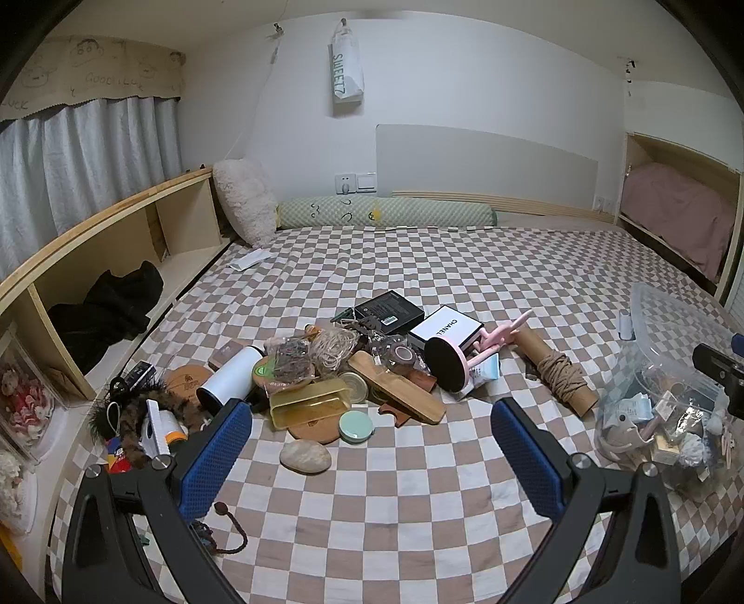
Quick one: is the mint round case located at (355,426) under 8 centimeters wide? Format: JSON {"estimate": true}
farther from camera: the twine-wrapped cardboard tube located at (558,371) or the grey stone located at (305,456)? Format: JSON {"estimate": "twine-wrapped cardboard tube"}
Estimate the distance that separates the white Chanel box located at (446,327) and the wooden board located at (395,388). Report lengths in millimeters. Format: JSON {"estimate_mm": 157}
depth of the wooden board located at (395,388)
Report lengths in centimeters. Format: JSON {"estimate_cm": 42.4}
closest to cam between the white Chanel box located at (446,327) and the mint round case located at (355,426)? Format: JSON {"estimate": "mint round case"}
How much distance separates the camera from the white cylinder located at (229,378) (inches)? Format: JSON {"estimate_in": 15.4}
